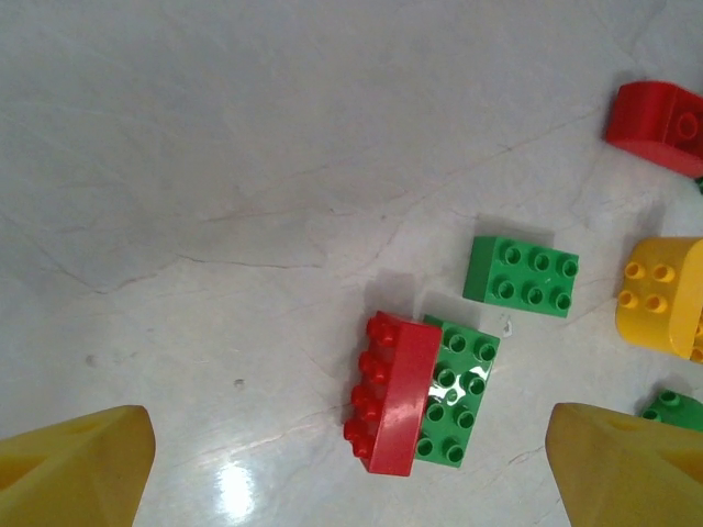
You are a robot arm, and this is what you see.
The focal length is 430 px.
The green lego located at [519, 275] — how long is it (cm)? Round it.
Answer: about 5 cm
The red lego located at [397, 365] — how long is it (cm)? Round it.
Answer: about 6 cm
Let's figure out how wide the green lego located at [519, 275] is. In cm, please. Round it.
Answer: about 3 cm
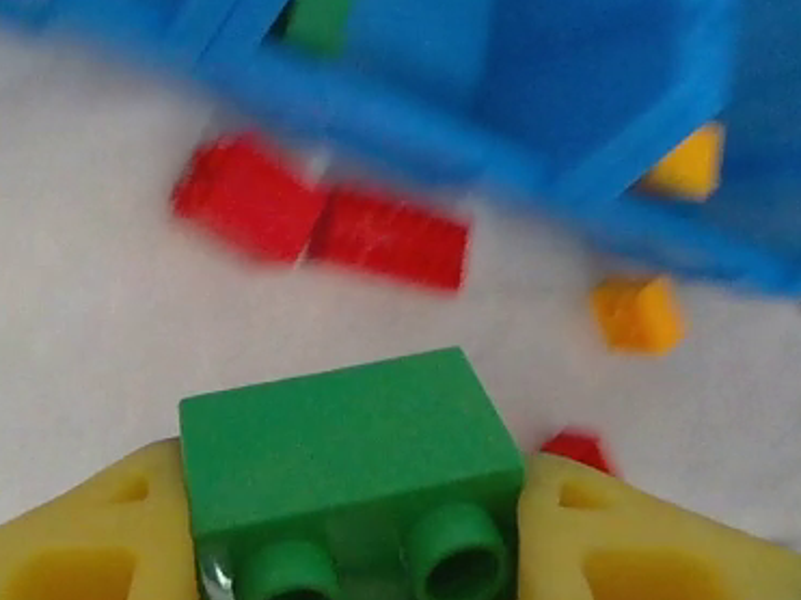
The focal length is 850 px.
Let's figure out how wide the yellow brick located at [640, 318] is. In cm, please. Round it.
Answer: about 4 cm
